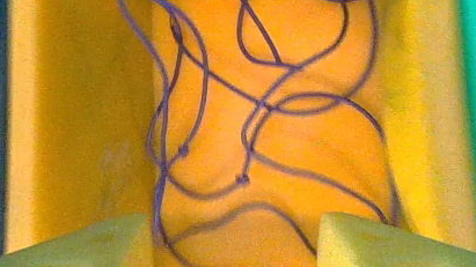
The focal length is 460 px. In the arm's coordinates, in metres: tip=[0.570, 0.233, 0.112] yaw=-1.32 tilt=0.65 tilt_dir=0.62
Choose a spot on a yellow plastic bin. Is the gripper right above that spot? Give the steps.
Yellow plastic bin: at (77, 17)
Spot straight below the gripper: (295, 185)
Offset right in the picture ~ -0.060 m
Offset up in the picture ~ 0.059 m
Picture right, in the arm's axes = (cos(yaw), sin(yaw)) = (cos(-1.32), sin(-1.32)) = (0.248, -0.969)
Picture up, in the arm's axes = (-sin(yaw), cos(yaw)) = (0.969, 0.248)
Move = offset right * picture right + offset up * picture up = -0.060 * (0.248, -0.969) + 0.059 * (0.969, 0.248) = (0.042, 0.073) m
Goal = tip + move = (0.570, 0.233) + (0.042, 0.073) = (0.612, 0.306) m
Length of the move = sqrt(0.042**2 + 0.073**2) = 0.084 m
Lined up (within 0.02 m)? 0.084 >= 0.02, so no
